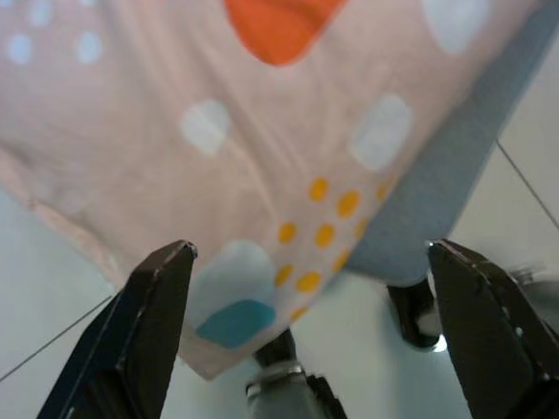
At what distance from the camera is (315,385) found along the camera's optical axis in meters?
0.35

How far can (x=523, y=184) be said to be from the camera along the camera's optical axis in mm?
644

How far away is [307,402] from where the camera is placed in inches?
12.31

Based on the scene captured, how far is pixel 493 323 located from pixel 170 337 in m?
0.07

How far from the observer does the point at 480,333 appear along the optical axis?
0.08 metres

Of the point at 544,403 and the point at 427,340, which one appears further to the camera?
the point at 427,340

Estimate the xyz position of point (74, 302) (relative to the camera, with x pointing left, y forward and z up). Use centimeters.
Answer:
(32.4, 61.4, -14.8)

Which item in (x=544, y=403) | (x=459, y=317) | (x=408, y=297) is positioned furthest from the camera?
(x=408, y=297)

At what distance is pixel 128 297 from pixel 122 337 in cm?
1.0

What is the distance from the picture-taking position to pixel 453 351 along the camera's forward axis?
0.10 m

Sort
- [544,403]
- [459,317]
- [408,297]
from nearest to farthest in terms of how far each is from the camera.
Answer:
1. [544,403]
2. [459,317]
3. [408,297]

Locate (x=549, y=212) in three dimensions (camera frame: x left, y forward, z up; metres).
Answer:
(-0.453, 0.639, -0.006)

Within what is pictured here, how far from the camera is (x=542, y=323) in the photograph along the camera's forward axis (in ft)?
0.24

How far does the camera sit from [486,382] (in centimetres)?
8.1

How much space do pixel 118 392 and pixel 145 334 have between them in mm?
12

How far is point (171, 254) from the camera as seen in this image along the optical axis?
9.9cm

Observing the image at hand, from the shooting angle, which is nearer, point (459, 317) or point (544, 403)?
point (544, 403)

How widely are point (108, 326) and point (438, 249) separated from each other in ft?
0.28

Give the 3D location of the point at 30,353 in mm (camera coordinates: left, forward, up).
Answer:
(394, 614, -228)

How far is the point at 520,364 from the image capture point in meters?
0.07

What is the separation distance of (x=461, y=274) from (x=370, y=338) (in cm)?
56.7

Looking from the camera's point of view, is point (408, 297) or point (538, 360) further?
point (408, 297)
